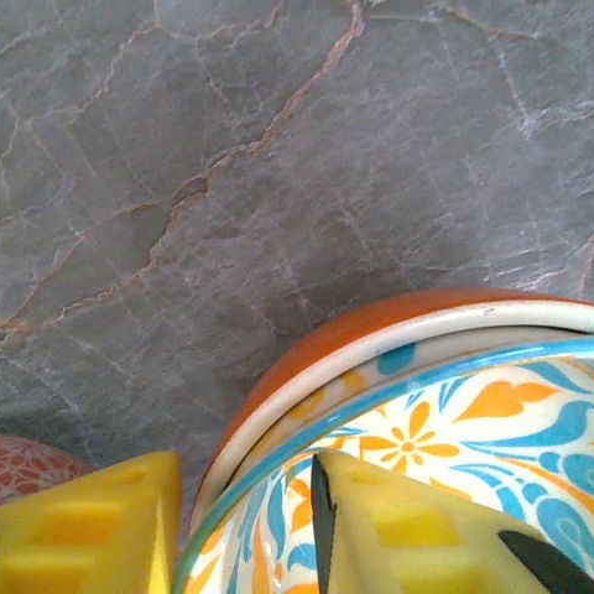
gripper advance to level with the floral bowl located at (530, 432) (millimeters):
27
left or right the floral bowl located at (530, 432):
right
